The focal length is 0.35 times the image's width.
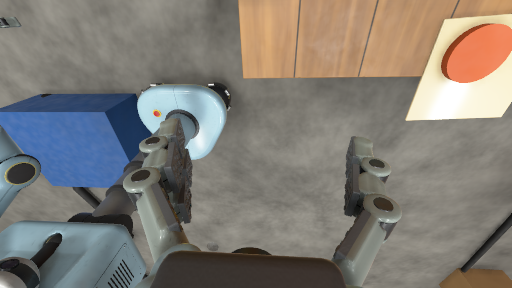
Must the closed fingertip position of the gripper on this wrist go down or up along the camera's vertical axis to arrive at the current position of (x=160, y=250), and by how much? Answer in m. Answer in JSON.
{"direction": "down", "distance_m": 0.034}

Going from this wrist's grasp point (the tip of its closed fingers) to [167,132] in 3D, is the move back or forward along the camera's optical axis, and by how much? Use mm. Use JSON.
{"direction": "back", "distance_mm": 26}

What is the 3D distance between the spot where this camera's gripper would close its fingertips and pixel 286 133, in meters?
1.292

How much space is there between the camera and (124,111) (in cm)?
121.8

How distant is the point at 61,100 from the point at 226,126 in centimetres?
104.8

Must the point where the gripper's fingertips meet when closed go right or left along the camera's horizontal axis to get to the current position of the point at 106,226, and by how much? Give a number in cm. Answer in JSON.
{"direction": "left", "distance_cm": 37.2}

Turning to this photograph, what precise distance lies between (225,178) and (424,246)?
2.239 metres

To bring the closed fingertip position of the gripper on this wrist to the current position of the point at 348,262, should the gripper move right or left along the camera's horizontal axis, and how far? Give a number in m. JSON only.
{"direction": "right", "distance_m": 0.026}

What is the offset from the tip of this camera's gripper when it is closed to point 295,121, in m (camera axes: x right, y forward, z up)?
(0.268, 1.214, 0.157)

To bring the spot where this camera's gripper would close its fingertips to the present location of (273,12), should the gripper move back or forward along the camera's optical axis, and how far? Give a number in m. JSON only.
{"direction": "forward", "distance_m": 0.177}

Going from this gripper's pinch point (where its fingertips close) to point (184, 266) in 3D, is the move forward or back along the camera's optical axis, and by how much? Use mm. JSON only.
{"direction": "back", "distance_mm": 113}

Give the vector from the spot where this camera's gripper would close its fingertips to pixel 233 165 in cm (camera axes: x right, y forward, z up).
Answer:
(-19.4, 147.5, -17.7)

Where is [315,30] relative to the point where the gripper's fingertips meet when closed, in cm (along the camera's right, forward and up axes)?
(9.4, 18.7, 19.4)

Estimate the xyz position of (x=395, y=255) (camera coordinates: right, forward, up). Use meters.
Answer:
(1.580, 2.215, -1.263)

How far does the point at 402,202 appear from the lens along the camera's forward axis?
173.5 cm

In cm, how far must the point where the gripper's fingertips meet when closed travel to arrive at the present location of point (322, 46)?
28.7

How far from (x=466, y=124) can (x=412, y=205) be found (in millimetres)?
818

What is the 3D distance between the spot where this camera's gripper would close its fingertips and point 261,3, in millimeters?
285

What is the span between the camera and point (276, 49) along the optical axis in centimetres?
35.3

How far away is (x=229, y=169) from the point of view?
1.649 m
